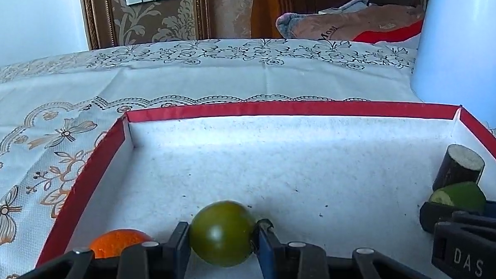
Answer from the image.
Suppose the orange fruit @ (109,245) is moved to where the green tomato @ (220,230) now sits. Which way does it go in the image, left or right?
Right

A tray lid slides in from the camera's right side. Which is hidden last: the orange fruit @ (109,245) or the green tomato @ (220,230)?
The orange fruit

